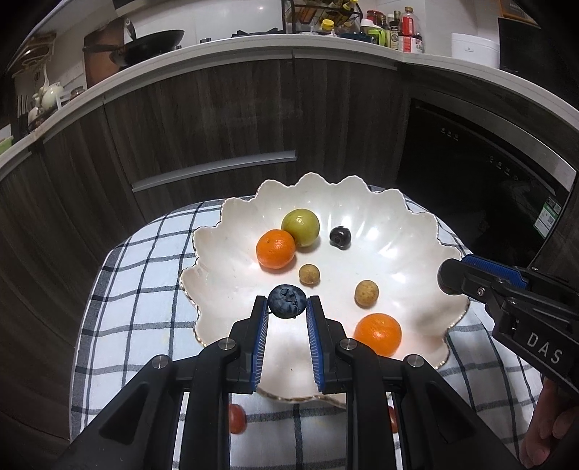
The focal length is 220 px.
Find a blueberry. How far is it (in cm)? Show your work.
Pixel: (286, 300)
Edges: (287, 284), (287, 318)
Size in the image = 318 - 284 = 34 px
True size ≈ 1.9 cm
Depth = focal length · true size / size in the image = 220 · 1.9 / 34 = 12.3 cm
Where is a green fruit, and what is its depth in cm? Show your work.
Pixel: (302, 224)
Edges: (289, 212), (315, 240)
Size in the image = √((315 - 289)² + (240 - 212)²) = 38 px
True size ≈ 4.5 cm
Depth = focal length · true size / size in the image = 220 · 4.5 / 38 = 26.1 cm
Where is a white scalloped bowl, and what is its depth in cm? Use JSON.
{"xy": [397, 250], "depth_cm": 25.6}
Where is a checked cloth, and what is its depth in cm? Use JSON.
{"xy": [139, 315], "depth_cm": 21.8}
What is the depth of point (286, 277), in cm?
25.3
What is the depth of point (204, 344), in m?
0.133
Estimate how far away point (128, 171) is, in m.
0.573
